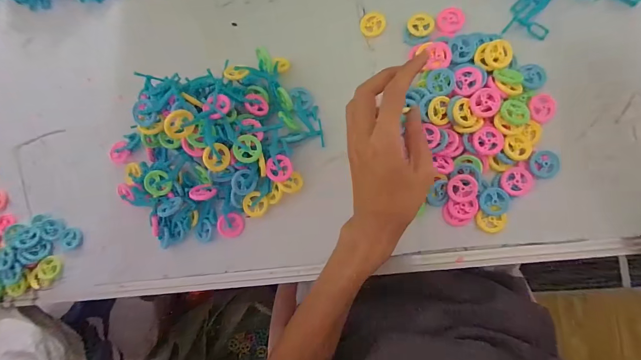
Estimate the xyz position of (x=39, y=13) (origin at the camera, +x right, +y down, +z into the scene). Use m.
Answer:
(-0.403, -0.239, 0.452)

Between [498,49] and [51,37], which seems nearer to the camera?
[498,49]

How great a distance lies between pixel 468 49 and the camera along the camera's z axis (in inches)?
13.55

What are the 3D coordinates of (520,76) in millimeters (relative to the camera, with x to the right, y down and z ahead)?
(209, -108, 329)

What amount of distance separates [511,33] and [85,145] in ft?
1.878

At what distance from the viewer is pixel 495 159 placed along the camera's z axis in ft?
1.099

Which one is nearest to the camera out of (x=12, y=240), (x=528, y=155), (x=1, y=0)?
(x=528, y=155)

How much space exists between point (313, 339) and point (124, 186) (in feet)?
0.942

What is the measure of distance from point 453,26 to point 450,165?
0.160 m

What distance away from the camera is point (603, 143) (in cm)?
33.6

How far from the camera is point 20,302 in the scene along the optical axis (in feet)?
1.397

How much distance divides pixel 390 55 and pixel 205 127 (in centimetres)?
22.7

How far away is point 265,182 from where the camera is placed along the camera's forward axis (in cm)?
36.6

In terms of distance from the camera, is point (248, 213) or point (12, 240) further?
point (12, 240)

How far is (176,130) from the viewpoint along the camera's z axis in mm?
306

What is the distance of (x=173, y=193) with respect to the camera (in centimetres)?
37.4

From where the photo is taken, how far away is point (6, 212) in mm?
452

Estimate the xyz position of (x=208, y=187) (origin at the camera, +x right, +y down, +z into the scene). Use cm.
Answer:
(-13.0, 0.9, 36.7)

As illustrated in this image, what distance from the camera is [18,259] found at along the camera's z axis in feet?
1.350

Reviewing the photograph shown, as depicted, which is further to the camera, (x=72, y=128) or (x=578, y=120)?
(x=72, y=128)

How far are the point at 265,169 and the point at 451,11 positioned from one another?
0.281 metres

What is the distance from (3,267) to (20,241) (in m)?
0.042

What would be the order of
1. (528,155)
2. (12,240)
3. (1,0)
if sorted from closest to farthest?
(528,155) < (12,240) < (1,0)
